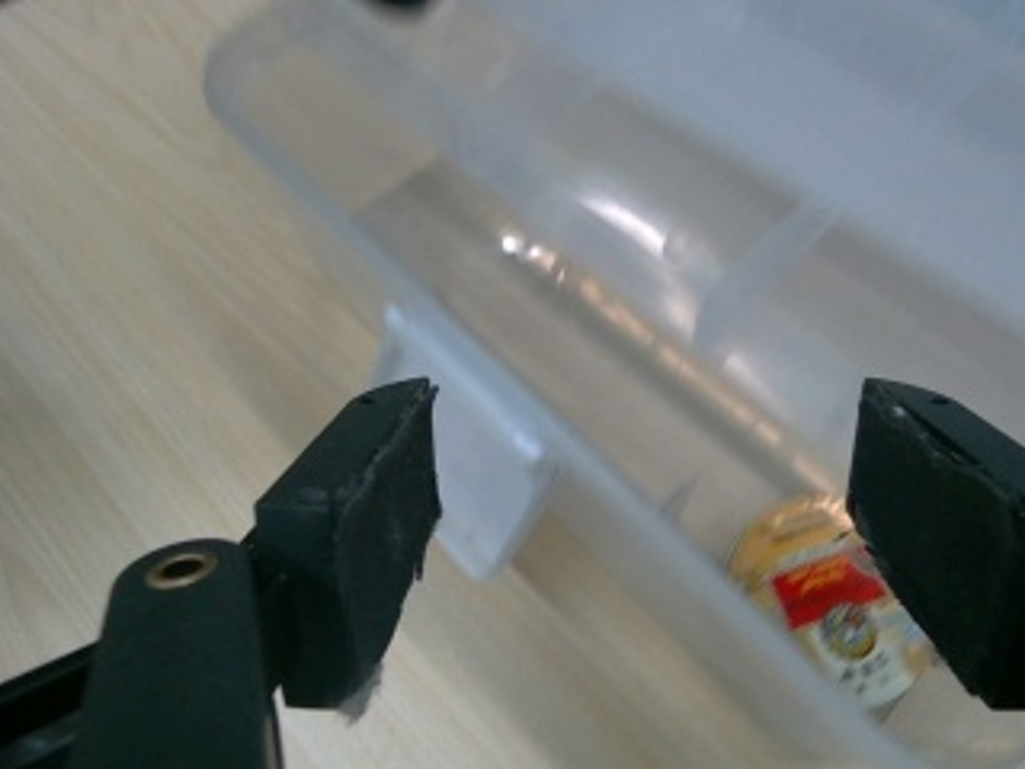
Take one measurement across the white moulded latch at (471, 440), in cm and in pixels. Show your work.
Actual span ≈ 6.7 cm
Opposite edges: (426, 327), (515, 550)
Span in pixels = sqrt((515 - 426)^2 + (550 - 327)^2) = 240 px
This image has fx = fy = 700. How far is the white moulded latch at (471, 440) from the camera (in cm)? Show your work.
Depth = focal length * actual span / span in pixels = 700 * 6.7 / 240 = 19.5 cm
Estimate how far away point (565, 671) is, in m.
0.241
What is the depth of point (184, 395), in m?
0.289
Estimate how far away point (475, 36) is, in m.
0.394
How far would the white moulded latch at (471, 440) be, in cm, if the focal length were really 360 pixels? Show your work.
Depth = focal length * actual span / span in pixels = 360 * 6.7 / 240 = 10.1 cm
